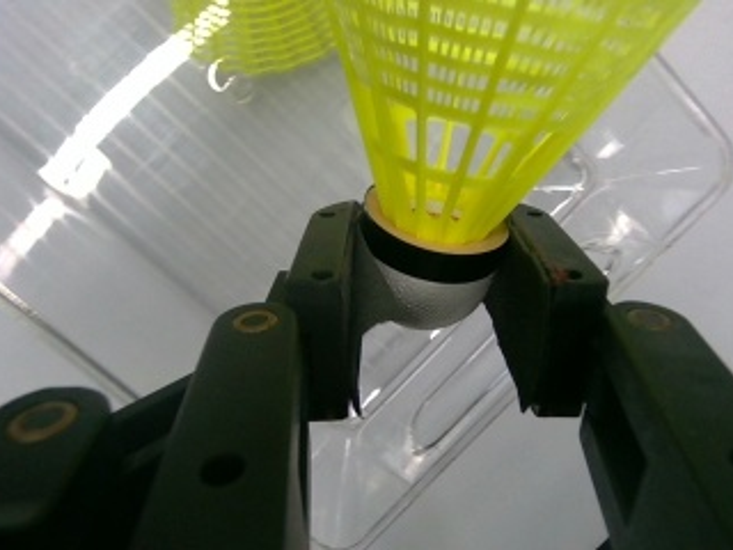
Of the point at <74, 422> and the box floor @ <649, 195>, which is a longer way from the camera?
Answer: box floor @ <649, 195>
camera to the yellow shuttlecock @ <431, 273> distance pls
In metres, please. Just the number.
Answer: 0.096
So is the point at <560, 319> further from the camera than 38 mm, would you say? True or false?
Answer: True
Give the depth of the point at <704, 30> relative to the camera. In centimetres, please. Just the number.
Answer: 18.9
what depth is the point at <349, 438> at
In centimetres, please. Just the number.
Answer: 21.5
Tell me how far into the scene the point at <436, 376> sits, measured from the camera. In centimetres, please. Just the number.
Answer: 21.1
